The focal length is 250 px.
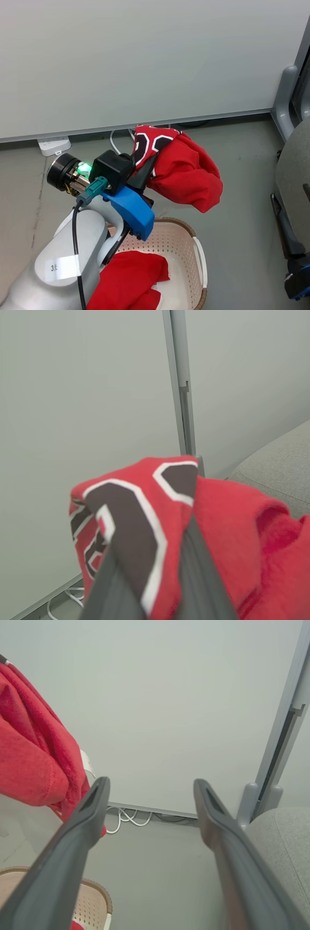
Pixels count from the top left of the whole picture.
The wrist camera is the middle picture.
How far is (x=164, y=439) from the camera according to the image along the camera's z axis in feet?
2.447

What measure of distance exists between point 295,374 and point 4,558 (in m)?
1.244

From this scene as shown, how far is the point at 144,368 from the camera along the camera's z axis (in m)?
0.634

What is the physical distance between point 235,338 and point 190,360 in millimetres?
205

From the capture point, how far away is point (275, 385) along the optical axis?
3.224ft

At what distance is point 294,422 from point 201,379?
2.219ft

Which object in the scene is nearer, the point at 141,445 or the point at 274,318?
the point at 141,445

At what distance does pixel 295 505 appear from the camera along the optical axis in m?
0.434

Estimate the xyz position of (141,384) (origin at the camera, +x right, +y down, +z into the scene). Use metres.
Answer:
(-0.035, -0.214, 0.643)

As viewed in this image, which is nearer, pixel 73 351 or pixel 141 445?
pixel 73 351

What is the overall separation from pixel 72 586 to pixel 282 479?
65.1 centimetres

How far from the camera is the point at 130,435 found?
0.670 meters

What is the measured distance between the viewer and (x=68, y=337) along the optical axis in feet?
1.673

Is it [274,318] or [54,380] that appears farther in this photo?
[274,318]

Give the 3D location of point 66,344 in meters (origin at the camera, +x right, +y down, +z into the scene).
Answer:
(-0.185, -0.255, 0.511)

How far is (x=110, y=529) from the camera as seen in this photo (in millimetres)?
71

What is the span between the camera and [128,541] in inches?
2.65

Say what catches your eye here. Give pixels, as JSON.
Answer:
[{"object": "jersey", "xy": [293, 566]}]
